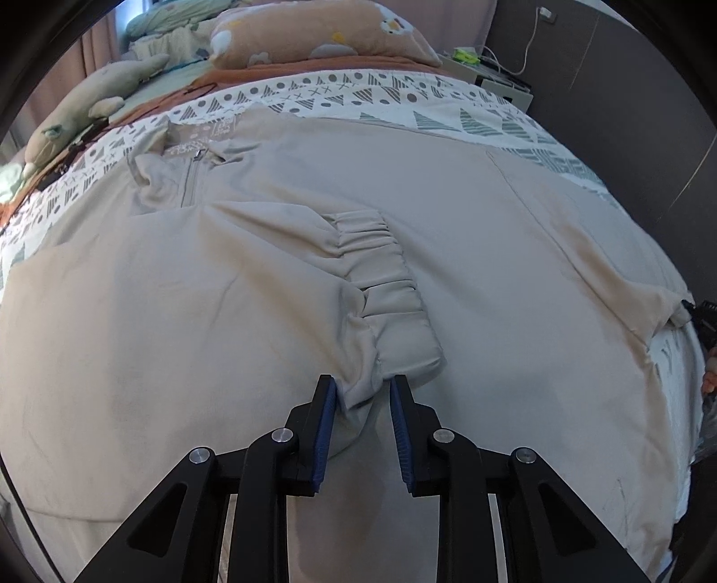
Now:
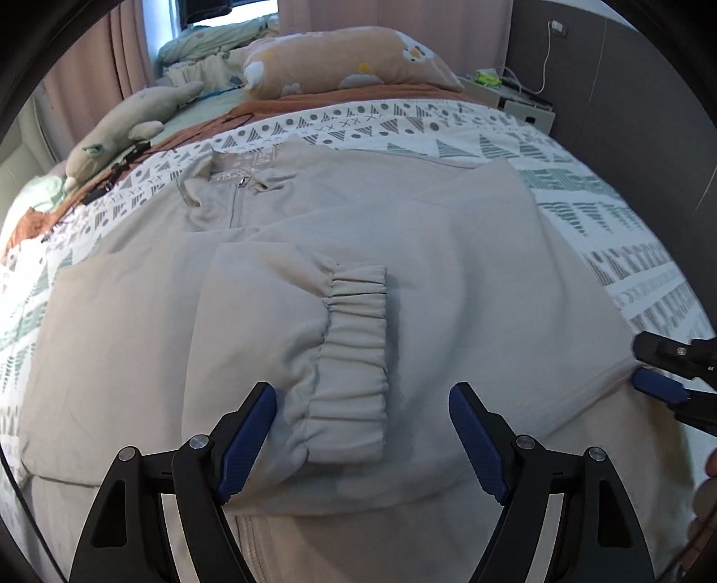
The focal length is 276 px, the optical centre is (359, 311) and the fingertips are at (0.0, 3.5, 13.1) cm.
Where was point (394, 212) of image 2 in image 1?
[368, 186]
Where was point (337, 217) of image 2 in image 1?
[302, 192]
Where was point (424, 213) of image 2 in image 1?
[403, 187]
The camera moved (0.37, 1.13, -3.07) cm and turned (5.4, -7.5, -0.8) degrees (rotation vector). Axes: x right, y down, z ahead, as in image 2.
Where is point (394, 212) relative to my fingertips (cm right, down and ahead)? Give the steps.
Match in image 1: (368, 186)
Lens distortion: too large to triangulate
Depth ≈ 23.0 cm
Right of the camera ≈ 3.0 cm
Down from the camera ≈ -8.7 cm
From the fingertips = (right, down, depth) - fingertips = (3.0, -8.7, 23.0) - (0.0, 3.5, 13.1) = (3.0, -12.2, 9.9) cm
Between the fingers? no
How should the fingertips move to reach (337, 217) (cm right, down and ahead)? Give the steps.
Match in image 1: (302, 192)
Lens distortion: small
Corrected for the turn = (302, 192) rotated by (-5.4, 7.5, 0.8) degrees = (342, 223)
Disparity in y = 223 - 217 = 6 px, too small to triangulate
Depth ≈ 23.6 cm
Right of the camera ≈ -2.0 cm
Down from the camera ≈ -8.4 cm
From the fingertips = (right, down, depth) - fingertips = (-2.0, -8.4, 23.6) - (0.0, 3.5, 13.1) = (-2.0, -11.9, 10.5) cm
Between the fingers? no
